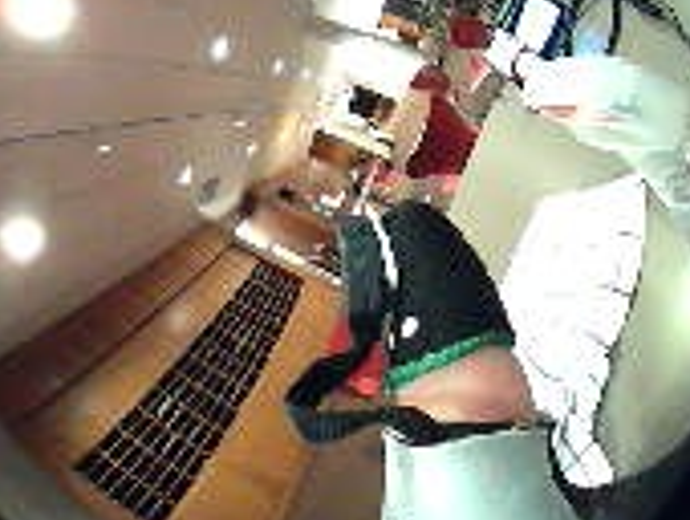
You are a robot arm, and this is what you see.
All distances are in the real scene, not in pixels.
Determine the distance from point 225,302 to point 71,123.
Somewhere around 288.2 cm.
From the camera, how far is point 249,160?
501.7 cm.
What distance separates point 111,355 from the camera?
I'd estimate 266.2 cm.
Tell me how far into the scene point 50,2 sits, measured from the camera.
I'd estimate 77.9 cm.
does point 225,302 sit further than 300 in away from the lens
no
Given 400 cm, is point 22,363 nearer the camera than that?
yes
